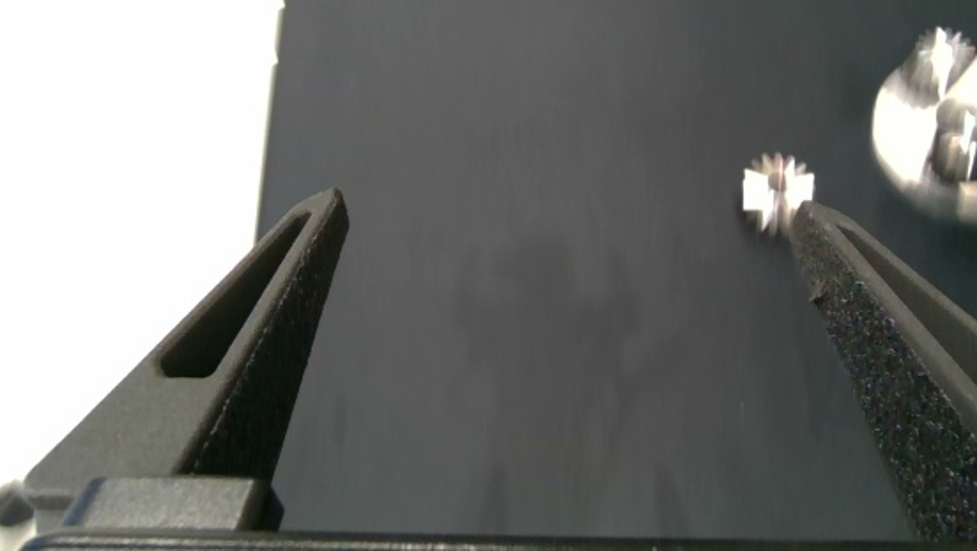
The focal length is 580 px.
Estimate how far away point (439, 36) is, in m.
0.555
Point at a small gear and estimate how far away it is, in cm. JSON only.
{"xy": [776, 178], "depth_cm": 41.7}
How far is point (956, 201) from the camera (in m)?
0.427
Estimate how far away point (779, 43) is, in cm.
51.0
